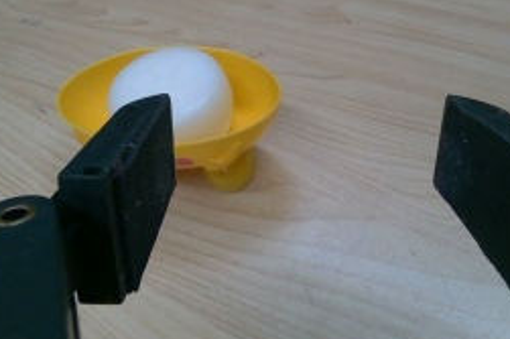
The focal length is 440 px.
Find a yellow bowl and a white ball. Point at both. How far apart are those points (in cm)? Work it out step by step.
Yellow bowl: at (224, 155), depth ≈ 22.4 cm
White ball: at (179, 72), depth ≈ 23.6 cm
Offset across the image ≈ 5.0 cm
Depth offset = 23.6 - 22.4 = 1.2 cm
Distance = sqrt(offset across the image^2 + depth offset^2) = sqrt(5.0^2 + 1.2^2) = 5.1 cm
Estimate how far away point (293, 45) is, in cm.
34.4
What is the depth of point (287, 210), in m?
0.24
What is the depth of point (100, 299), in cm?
7.3
